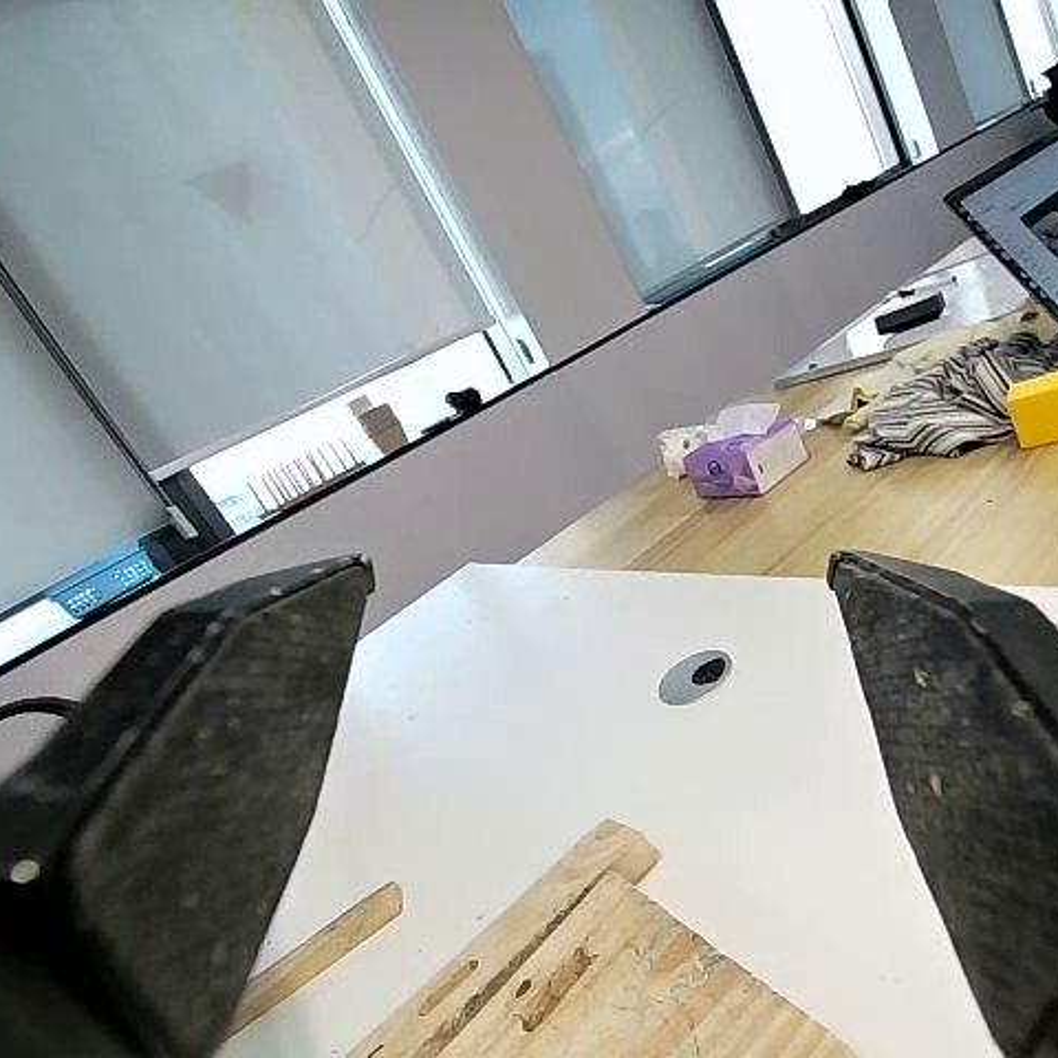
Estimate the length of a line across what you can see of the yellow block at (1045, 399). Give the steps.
Physical size ≈ 5.2 cm
Endpoints: (1039, 378), (1057, 439)
Size in the image = √((1057 - 1039)² + (439 - 378)²) = 64 px
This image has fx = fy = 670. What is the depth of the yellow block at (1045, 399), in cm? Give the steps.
Distance from the camera = focal length × physical size / size in the image = 670 × 5.2 / 64 = 54.4 cm
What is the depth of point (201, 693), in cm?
6.3
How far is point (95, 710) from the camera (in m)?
0.061
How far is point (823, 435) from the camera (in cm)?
86.8
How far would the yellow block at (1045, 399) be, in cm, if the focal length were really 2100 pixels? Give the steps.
Distance from the camera = focal length × physical size / size in the image = 2100 × 5.2 / 64 = 170.6 cm
